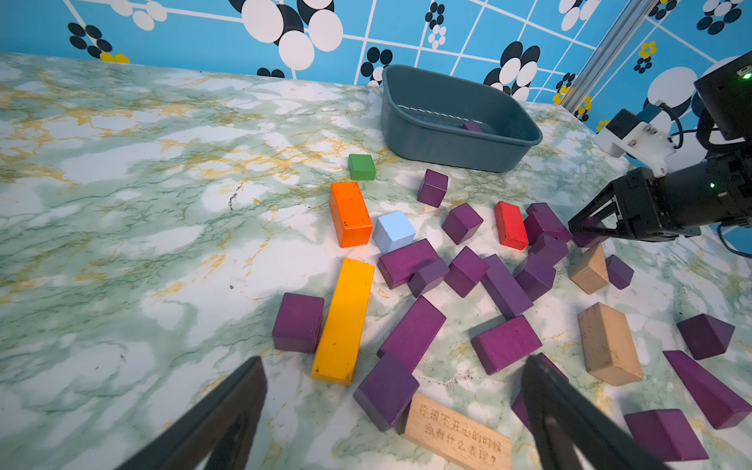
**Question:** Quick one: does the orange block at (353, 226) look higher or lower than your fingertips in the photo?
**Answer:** In the photo, the orange block at (353, 226) appears higher than the fingertips.

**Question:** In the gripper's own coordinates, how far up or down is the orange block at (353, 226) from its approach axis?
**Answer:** It's 28 mm down in the gripper's frame.

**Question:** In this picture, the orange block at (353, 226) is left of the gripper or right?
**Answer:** Left, no doubt.

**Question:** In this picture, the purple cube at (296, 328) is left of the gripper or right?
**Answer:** Left, no doubt.

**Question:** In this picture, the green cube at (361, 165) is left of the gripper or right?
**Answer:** Left, no doubt.

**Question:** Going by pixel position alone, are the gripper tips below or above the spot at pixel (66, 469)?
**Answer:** In the picture, the gripper tips are above the spot at pixel (66, 469).

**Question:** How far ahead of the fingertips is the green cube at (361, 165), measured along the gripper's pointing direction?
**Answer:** About 262 mm along the axis.

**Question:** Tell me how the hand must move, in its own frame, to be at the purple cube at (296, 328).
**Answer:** It's 64 mm left, 56 mm down and 68 mm forward in the gripper's frame.

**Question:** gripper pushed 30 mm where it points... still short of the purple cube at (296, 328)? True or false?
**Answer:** true

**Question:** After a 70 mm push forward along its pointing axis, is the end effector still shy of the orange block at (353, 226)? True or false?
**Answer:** true

